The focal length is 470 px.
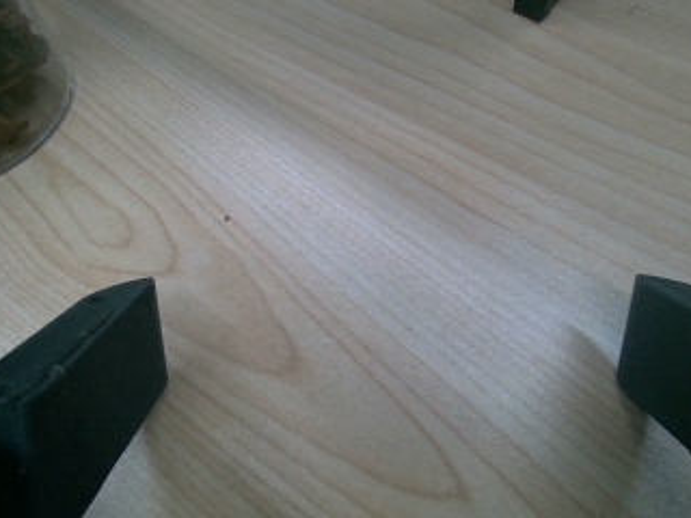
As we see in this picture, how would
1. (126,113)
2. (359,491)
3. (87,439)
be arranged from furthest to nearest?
(126,113) > (359,491) > (87,439)

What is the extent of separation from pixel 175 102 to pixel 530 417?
0.119 m

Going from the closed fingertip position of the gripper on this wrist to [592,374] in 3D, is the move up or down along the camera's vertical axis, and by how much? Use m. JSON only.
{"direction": "down", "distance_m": 0.017}

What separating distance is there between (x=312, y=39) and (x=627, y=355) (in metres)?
0.119

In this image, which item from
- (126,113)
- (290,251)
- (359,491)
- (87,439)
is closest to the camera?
(87,439)

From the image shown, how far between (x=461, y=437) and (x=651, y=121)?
0.327 feet

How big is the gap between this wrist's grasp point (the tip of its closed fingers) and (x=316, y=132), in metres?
0.045

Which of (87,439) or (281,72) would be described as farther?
(281,72)

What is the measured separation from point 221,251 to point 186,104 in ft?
0.161

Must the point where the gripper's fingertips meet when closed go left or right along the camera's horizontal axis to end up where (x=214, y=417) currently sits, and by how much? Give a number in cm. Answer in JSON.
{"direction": "left", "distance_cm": 3.4}

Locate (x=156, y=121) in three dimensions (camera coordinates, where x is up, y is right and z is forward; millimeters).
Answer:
(37, -52, 127)

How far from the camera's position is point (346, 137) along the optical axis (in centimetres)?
12.4

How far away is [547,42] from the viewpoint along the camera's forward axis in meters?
0.140

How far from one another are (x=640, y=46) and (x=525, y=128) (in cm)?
5.1

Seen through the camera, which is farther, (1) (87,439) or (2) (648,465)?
(2) (648,465)

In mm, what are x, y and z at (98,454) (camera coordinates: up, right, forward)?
(-27, -34, 63)

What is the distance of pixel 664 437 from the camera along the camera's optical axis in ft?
0.295

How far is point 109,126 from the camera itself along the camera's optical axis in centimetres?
12.7

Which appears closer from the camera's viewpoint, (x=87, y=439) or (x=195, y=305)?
(x=87, y=439)

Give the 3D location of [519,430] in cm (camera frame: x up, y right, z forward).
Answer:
(-3.3, 3.4, 9.1)

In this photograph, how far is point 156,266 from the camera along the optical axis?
0.107 metres

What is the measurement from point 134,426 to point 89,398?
0.013 metres

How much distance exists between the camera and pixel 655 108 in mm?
128

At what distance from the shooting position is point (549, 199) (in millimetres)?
115

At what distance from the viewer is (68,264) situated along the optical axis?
0.353 ft

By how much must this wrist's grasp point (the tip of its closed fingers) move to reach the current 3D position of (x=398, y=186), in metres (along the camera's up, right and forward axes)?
(0.024, 0.004, 0.004)

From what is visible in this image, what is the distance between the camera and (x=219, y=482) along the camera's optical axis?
0.087 metres
